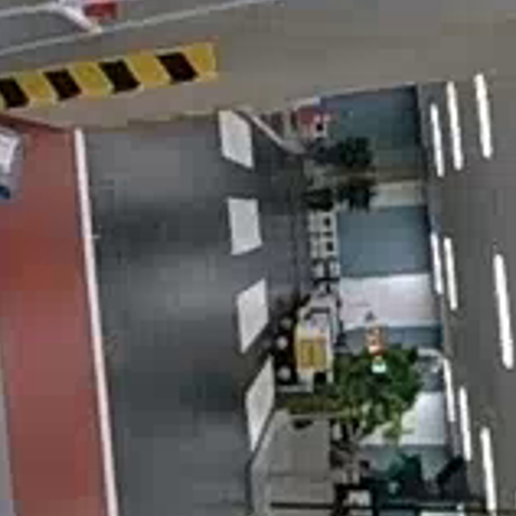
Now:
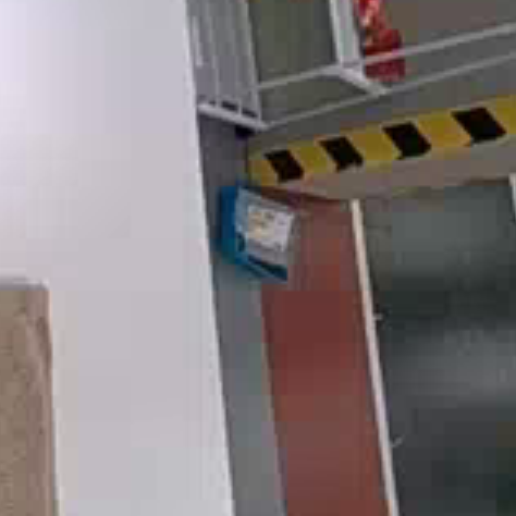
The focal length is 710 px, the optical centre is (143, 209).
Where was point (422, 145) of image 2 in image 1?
[132, 81]
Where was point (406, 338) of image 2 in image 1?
[120, 255]
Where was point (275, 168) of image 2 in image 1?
[2, 94]
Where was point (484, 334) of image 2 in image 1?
[189, 254]
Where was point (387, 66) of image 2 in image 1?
[102, 8]
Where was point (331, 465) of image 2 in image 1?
[49, 367]
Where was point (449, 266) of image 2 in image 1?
[161, 193]
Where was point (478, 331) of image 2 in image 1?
[184, 251]
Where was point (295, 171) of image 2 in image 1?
[20, 98]
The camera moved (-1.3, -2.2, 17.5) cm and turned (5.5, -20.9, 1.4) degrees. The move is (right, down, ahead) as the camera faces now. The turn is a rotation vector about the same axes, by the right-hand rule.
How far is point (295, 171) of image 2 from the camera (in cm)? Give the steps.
Same point in image 1: (20, 98)
Lens distortion: small
Without the rotation = (20, 98) rotated by (-5.5, 20.9, -1.4) degrees = (280, 167)
Disparity in x = 280 - 295 = -15 px
Pixels from centre = 280 - 143 = 137 px
Depth = (focal length × move right - pixels from centre × move ahead) / disparity = (710 × (-1.3) - 137 × 17.5) / (-15) = (-923 - 2397.5) / (-15) = -3320.5 / (-15) = 221.4 cm
